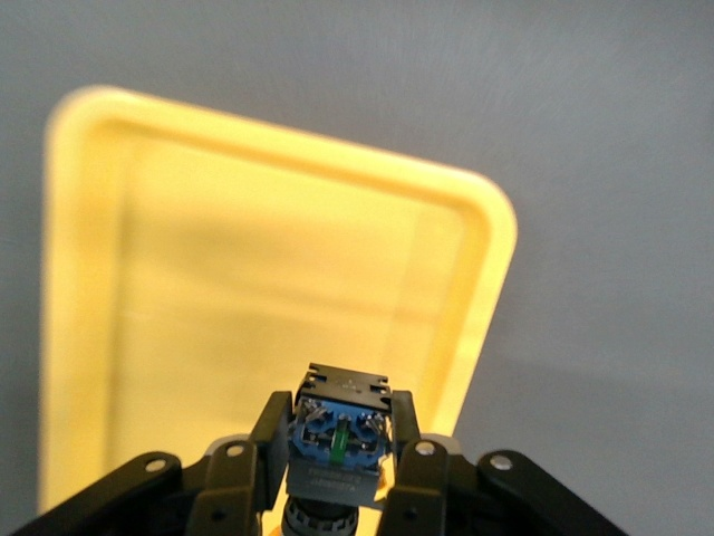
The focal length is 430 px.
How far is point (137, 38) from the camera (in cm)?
24.8
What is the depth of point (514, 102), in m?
0.251
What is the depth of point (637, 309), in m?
0.283
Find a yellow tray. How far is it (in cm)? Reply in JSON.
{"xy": [227, 251], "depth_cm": 27.9}
